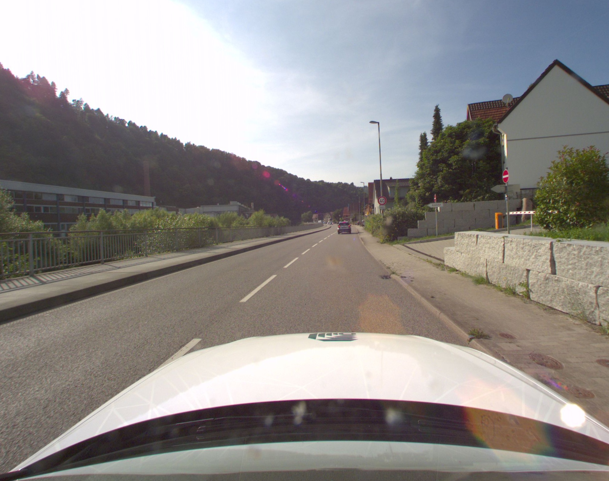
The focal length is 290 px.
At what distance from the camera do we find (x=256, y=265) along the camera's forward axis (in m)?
11.2

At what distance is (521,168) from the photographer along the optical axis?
653 inches

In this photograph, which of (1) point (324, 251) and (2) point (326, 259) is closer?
(2) point (326, 259)

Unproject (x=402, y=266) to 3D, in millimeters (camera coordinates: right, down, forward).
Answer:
(3211, 829, 9259)

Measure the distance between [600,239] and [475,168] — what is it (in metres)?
16.8

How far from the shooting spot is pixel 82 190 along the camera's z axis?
68.5 meters

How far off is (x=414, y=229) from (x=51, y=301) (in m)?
16.7

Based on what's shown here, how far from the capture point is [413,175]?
21.3 metres

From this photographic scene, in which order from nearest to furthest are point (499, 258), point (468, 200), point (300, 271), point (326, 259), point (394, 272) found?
point (499, 258) → point (394, 272) → point (300, 271) → point (326, 259) → point (468, 200)

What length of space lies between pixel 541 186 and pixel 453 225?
10.2 m

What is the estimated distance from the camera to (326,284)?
7401 mm

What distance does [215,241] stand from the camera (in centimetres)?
2052

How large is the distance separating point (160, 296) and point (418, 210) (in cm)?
1599

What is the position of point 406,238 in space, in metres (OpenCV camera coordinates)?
(6.30, -0.10, 17.33)

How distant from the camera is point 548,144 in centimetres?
1607

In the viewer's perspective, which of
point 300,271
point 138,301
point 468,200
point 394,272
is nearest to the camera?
point 138,301

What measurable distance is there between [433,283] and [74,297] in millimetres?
7789

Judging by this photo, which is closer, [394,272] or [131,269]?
[394,272]

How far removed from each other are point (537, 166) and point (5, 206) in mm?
46516

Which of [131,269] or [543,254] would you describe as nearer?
[543,254]

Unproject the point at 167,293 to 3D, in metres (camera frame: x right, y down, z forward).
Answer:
(-3.03, 1.15, 6.92)

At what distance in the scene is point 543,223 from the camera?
698 centimetres

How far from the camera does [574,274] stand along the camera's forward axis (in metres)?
3.84
